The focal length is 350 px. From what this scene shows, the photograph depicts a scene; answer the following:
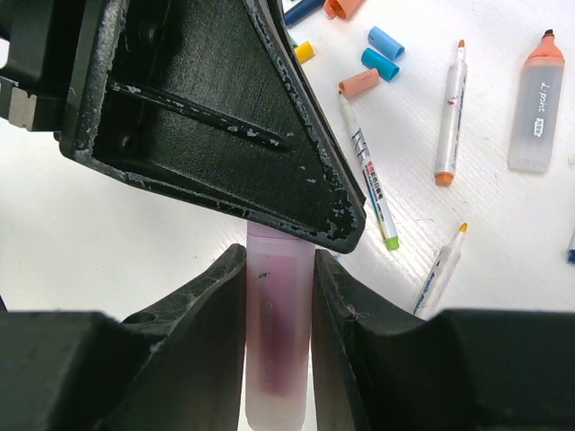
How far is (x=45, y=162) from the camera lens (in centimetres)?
36.1

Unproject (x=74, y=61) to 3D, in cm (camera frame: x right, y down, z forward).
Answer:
(-5.5, -4.0, 9.1)

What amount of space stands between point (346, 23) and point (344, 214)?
0.839 feet

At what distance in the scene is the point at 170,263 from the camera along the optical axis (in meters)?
0.304

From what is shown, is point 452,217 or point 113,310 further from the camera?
point 113,310

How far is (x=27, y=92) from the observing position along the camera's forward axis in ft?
0.264

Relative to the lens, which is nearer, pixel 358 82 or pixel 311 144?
pixel 311 144

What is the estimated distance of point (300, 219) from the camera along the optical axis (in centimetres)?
10.1

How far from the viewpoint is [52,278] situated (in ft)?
1.099

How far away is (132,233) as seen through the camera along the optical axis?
319 mm

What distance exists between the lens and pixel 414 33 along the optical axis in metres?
0.279

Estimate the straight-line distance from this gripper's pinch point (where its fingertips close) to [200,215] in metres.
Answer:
0.170

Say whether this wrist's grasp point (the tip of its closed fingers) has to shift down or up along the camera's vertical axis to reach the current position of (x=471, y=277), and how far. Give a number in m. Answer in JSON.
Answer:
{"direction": "down", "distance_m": 0.025}

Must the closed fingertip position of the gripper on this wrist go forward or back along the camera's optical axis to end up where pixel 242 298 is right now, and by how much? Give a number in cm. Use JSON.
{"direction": "back", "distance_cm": 4.1}

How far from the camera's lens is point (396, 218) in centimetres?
26.0

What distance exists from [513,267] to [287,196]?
8.17 inches

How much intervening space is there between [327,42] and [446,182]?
0.504 feet

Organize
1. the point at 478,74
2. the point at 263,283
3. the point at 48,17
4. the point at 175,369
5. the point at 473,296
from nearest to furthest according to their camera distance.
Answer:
1. the point at 175,369
2. the point at 48,17
3. the point at 263,283
4. the point at 473,296
5. the point at 478,74

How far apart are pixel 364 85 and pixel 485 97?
3.48 inches

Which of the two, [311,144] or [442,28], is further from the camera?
[442,28]

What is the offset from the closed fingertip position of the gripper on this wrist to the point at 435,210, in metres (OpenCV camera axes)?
(0.111, -0.020, 0.104)

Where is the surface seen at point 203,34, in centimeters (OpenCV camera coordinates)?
(-2.2, -4.7, 9.2)

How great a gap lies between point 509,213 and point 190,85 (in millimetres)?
233

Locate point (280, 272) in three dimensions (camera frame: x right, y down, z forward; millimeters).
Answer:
(-1, 20, 116)

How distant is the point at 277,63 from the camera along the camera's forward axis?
9.1 centimetres

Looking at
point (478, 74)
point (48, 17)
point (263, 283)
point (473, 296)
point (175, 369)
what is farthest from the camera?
point (478, 74)

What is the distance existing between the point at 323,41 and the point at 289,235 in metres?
0.242
